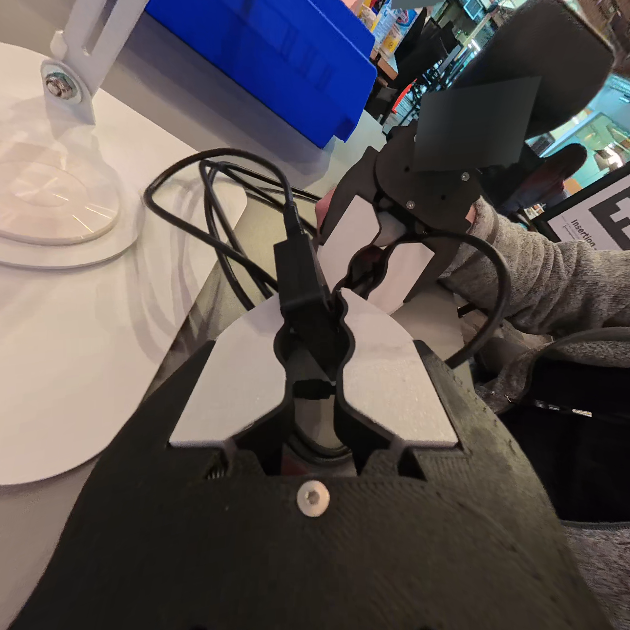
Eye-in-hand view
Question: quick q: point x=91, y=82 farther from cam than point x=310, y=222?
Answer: no

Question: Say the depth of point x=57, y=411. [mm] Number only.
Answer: 103

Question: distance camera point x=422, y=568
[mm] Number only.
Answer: 41

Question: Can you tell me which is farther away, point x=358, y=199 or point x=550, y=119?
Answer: point x=358, y=199

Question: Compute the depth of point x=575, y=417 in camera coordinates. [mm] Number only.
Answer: 287

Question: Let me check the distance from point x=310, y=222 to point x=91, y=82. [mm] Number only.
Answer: 171

